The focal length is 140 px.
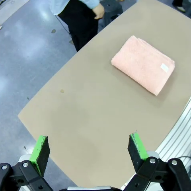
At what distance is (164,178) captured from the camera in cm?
8.9

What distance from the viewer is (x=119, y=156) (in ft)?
1.83

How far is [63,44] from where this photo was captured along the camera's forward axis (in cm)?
190.9

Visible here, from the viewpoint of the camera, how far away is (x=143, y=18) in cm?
78.1

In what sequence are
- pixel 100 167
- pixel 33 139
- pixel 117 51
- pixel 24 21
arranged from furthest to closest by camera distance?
pixel 24 21 > pixel 33 139 > pixel 117 51 > pixel 100 167

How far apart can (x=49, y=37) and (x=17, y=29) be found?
2.828 feet

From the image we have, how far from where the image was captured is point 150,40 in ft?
2.36

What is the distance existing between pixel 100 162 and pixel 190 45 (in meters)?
0.79

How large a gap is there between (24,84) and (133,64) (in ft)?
5.30

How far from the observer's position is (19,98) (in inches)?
67.72

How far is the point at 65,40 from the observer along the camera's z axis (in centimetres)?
192.9

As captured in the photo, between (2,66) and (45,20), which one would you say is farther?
(45,20)

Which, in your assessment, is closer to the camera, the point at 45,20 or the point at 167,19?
the point at 167,19

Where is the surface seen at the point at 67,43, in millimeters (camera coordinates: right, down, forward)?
(-393, -729, 1908)

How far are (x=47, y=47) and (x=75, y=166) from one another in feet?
5.90

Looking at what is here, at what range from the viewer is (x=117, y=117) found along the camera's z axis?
24.05 inches

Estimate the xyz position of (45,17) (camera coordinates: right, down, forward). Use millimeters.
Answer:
(-883, -1394, 2211)
